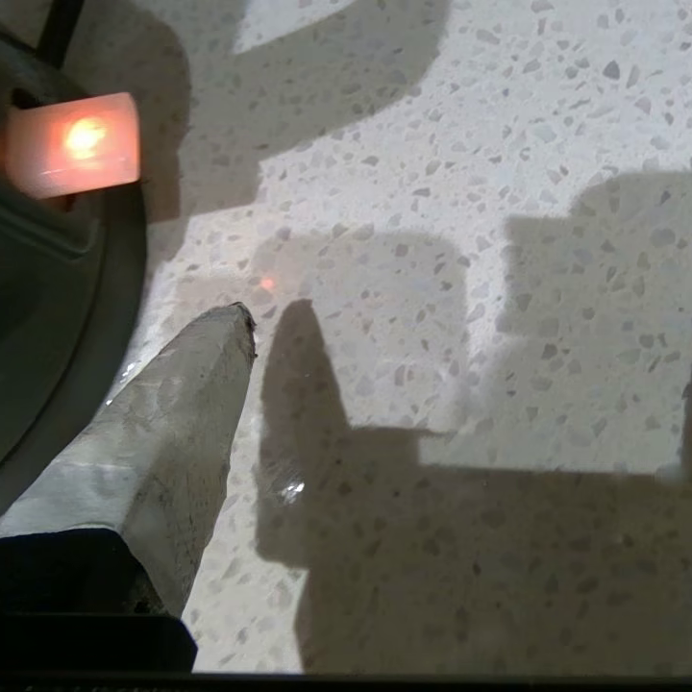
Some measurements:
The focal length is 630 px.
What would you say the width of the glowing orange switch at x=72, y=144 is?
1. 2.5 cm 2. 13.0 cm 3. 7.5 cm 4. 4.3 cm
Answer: 1
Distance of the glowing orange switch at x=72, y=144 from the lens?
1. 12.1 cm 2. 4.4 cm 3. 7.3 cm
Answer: 1
